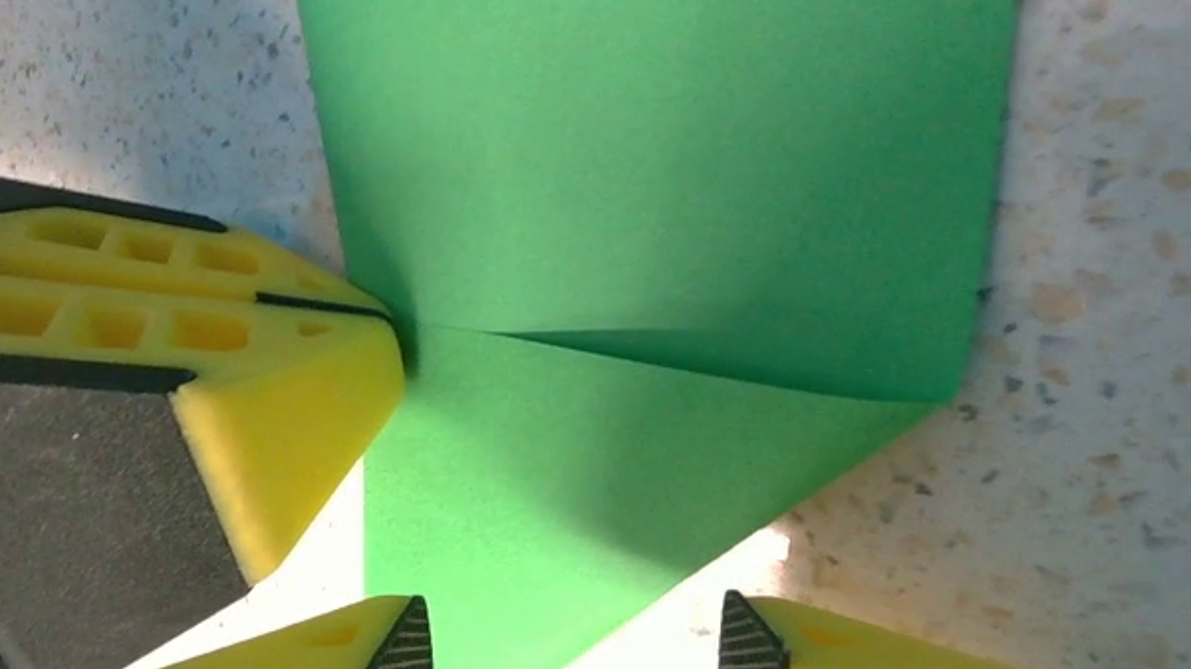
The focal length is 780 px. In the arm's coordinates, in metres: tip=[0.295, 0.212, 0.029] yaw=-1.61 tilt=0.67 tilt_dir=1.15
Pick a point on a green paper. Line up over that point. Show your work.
Green paper: pixel (665, 114)
Going straight down, the gripper lands at: (661, 565)
Offset right in the picture ≈ 0.000 m
Offset up in the picture ≈ 0.061 m
Picture right, in the arm's axes = (cos(yaw), sin(yaw)) = (cos(-1.61), sin(-1.61)) = (-0.039, -0.999)
Picture up, in the arm's axes = (-sin(yaw), cos(yaw)) = (0.999, -0.039)
Move = offset right × picture right + offset up × picture up = 0.000 × (-0.039, -0.999) + 0.061 × (0.999, -0.039) = (0.061, -0.002) m
Goal = tip + move = (0.295, 0.212) + (0.061, -0.002) = (0.356, 0.210) m
Length of the move = √(0.061² + (-0.002)²) = 0.061 m
Lined up before moving (within 0.02 m)? 0.061 ≥ 0.02, so no
